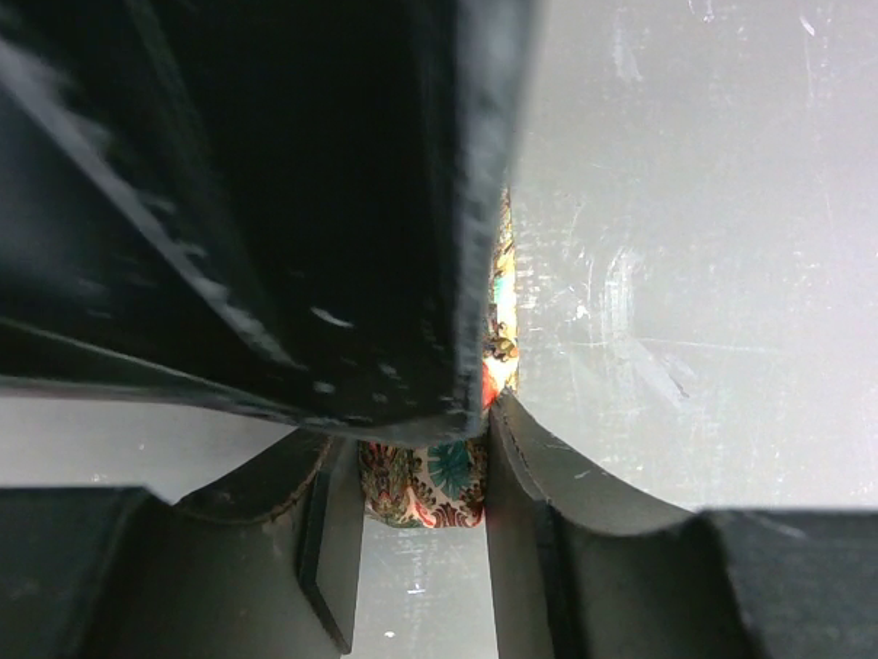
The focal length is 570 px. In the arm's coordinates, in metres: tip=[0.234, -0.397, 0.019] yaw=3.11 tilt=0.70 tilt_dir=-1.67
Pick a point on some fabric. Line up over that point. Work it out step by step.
Fabric: at (428, 490)
Where the gripper would land: (423, 386)
Error right in the image ~ -0.001 m
Error up in the image ~ -0.015 m
Image right, in the arm's axes = (cos(yaw), sin(yaw)) = (cos(3.11), sin(3.11)) = (-1.000, 0.032)
Image up, in the arm's axes = (-sin(yaw), cos(yaw)) = (-0.032, -1.000)
Move = error right * image right + error up * image up = -0.001 * (-1.000, 0.032) + (-0.015) * (-0.032, -1.000) = (0.001, 0.015) m
Target = tip + move = (0.234, -0.397) + (0.001, 0.015) = (0.235, -0.382) m
Distance to move = sqrt(0.001**2 + 0.015**2) = 0.015 m
Lined up to begin with (within 0.02 m)? 0.015 < 0.02, so yes
